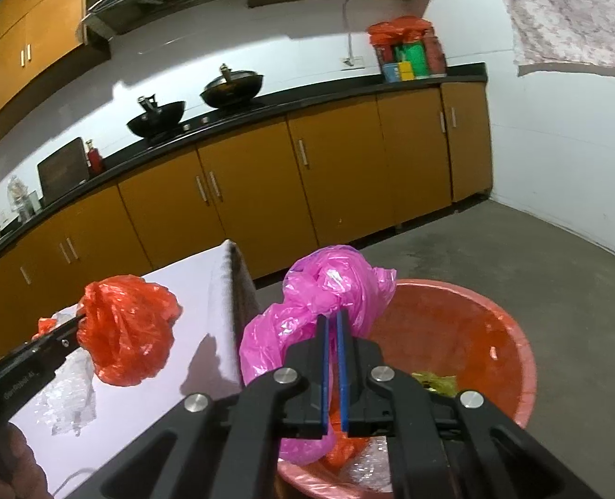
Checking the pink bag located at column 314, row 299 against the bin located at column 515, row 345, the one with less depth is the pink bag.
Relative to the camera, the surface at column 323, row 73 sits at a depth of 152 cm.
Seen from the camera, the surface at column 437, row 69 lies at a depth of 140 cm.
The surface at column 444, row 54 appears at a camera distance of 137 cm.
